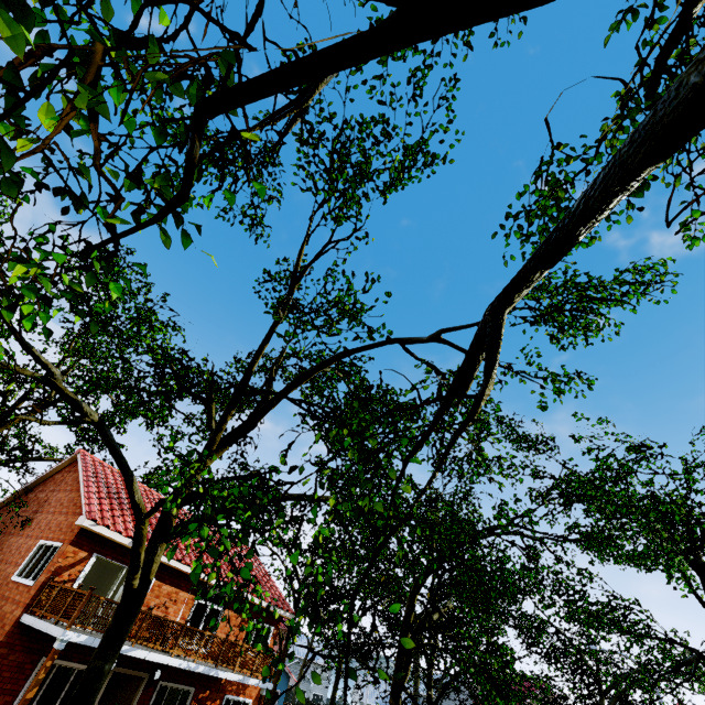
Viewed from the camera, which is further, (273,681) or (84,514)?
(273,681)

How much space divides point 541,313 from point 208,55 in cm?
962

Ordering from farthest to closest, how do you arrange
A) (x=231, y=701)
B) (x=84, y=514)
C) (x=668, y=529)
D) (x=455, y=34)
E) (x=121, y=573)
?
1. (x=231, y=701)
2. (x=121, y=573)
3. (x=84, y=514)
4. (x=668, y=529)
5. (x=455, y=34)

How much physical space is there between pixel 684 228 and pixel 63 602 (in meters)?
18.1

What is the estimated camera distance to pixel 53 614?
11070mm

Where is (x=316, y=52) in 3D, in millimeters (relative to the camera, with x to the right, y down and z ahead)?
(-139, -1163, 1365)

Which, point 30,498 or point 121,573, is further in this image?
point 30,498

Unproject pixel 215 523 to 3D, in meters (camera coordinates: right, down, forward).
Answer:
(-2.37, 2.96, 6.09)

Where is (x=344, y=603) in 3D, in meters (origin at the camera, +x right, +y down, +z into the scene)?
(-0.11, 3.46, 4.87)

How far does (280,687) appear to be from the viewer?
31.5 meters

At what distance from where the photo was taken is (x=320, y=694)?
2351 inches

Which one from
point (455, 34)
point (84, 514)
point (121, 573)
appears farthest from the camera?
point (121, 573)

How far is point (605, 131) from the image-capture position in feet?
14.5

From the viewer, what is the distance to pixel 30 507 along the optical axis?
1692cm

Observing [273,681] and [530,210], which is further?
[273,681]

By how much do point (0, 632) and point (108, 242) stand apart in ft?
55.6

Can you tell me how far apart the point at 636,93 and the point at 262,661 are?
2265cm

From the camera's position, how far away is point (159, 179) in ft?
7.47

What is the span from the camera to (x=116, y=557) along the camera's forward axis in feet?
46.6

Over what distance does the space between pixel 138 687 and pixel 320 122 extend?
2122 centimetres

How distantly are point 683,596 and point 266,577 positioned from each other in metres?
20.7

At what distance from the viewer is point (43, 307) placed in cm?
314

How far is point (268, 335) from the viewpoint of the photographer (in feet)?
30.7
